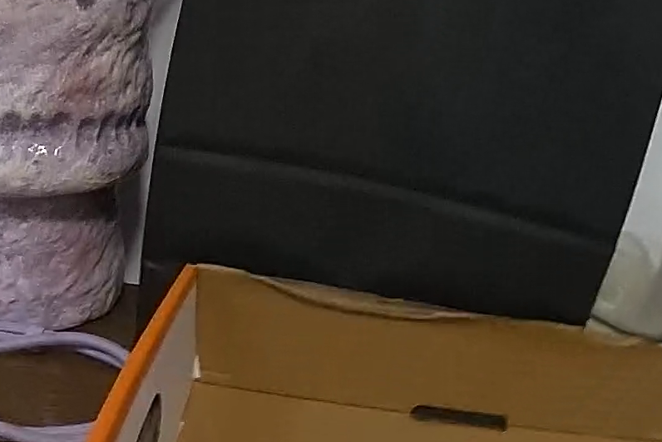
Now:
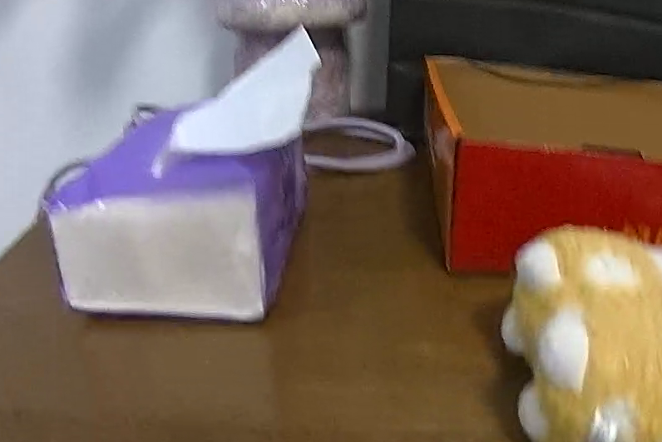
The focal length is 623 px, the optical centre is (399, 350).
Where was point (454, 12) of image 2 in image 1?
[243, 190]
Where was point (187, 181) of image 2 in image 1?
out of view
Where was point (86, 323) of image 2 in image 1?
out of view
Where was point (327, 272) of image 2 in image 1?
out of view
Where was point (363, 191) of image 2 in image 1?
out of view
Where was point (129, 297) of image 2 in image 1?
out of view
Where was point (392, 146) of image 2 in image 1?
hidden
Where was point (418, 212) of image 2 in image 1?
out of view
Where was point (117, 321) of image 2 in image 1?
out of view
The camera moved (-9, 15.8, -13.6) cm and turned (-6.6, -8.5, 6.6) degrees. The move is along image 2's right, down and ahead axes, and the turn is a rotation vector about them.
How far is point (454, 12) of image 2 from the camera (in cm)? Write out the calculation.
In image 1: (243, 190)
Lens distortion: too large to triangulate
Depth ≈ 44.1 cm
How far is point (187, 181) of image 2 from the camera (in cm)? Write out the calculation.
In image 1: out of view, so can't triangulate
Depth ≈ 23.5 cm
